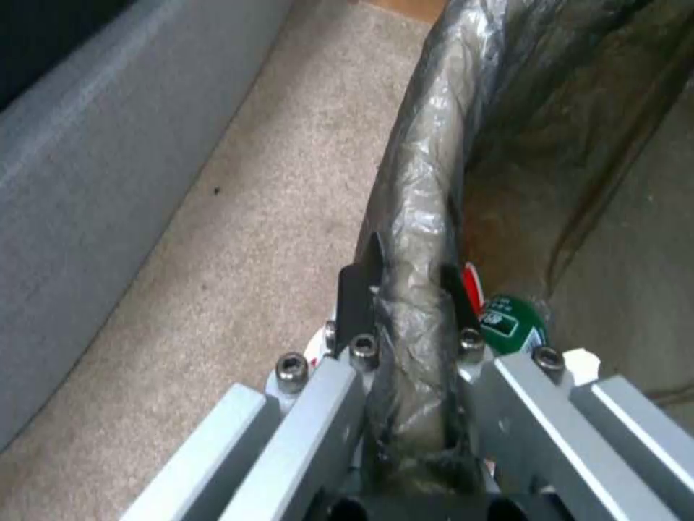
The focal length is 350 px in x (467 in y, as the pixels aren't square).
distance from camera to the spot at column 231, row 117: 48.4cm.
camera-nearest of the spot at column 368, row 181 and the spot at column 15, row 289: The spot at column 15, row 289.
range the spot at column 368, row 181 to the spot at column 231, row 117: 20.2cm.
the spot at column 421, row 134 distance to camera: 12.4cm.
the spot at column 272, row 253 camera depth: 40.5cm.
estimated depth of the spot at column 273, row 166: 46.3cm.
sensor-to-spot at column 337, row 233 distance: 42.0cm.
